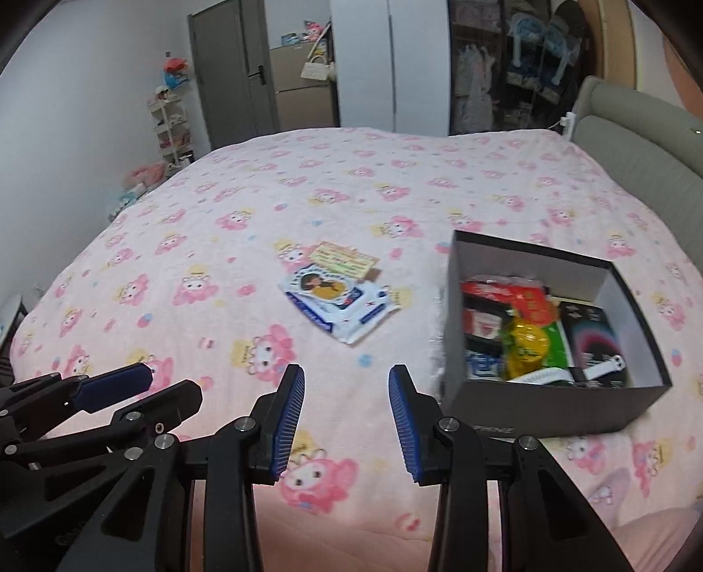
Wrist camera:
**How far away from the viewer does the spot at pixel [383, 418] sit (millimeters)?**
The spot at pixel [383, 418] sits about 265 mm away.

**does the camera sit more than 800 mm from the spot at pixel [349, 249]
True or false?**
False

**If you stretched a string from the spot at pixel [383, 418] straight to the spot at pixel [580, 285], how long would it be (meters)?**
It comes to 0.385 m.

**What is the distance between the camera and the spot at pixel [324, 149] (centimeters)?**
I'd estimate 95.9 cm.

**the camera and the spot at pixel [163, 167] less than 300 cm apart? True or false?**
True

